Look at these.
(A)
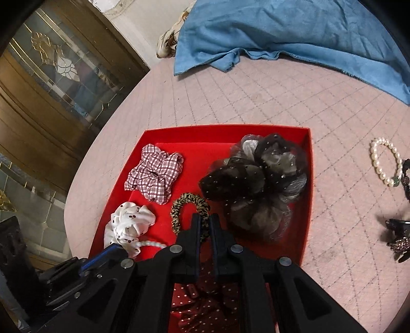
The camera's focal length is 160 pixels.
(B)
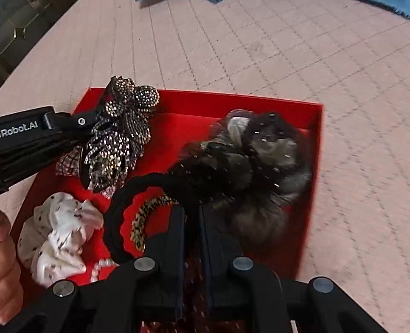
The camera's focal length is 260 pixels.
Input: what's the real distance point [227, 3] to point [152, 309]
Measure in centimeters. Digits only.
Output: 38.5
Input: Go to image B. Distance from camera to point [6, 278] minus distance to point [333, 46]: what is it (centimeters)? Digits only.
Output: -12.7
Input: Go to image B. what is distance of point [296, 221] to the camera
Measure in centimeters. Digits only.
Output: 16.5
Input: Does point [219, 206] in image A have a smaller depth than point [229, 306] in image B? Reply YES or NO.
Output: NO
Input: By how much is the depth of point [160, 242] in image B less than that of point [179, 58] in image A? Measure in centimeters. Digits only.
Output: 27.3
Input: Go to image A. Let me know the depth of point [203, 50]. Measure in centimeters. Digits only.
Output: 34.4
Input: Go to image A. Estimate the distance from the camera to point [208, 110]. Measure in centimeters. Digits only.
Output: 25.2
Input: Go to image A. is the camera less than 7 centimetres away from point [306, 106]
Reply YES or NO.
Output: NO
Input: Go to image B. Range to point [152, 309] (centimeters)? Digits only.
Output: 6.7
